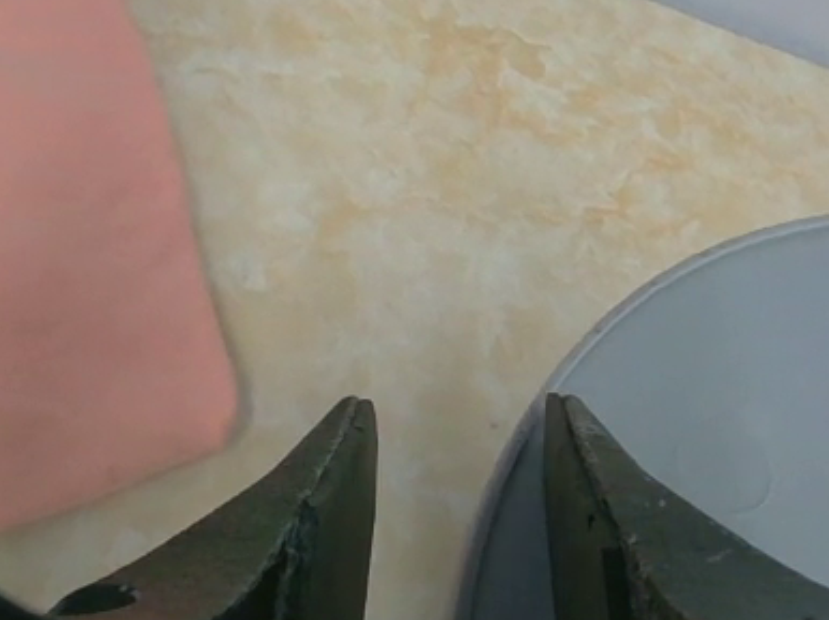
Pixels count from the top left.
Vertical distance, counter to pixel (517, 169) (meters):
0.00
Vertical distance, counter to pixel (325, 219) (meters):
0.00
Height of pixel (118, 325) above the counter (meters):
0.02
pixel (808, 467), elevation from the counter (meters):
0.26
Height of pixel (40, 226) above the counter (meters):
0.02
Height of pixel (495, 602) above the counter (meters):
0.25
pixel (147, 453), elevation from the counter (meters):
0.02
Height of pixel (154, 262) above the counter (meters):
0.02
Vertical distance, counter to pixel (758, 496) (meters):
0.26
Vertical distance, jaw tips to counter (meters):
0.26
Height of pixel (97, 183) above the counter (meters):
0.02
